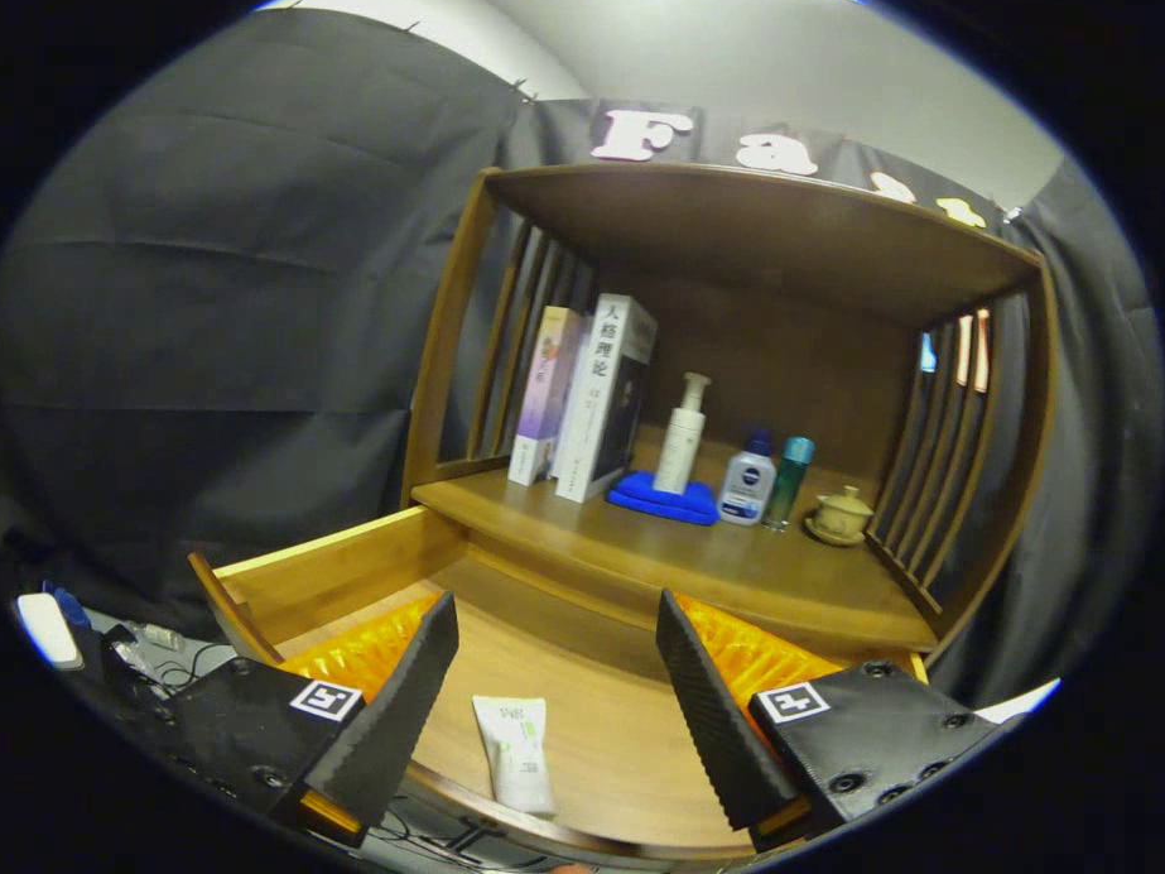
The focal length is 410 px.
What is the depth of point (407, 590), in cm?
39.2
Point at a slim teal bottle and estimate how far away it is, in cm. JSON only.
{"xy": [797, 448], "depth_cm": 45.9}
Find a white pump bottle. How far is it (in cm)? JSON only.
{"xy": [685, 427], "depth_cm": 51.8}
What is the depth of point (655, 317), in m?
0.629
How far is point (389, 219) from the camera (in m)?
0.798
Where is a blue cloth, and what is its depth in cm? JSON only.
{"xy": [691, 505], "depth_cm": 46.5}
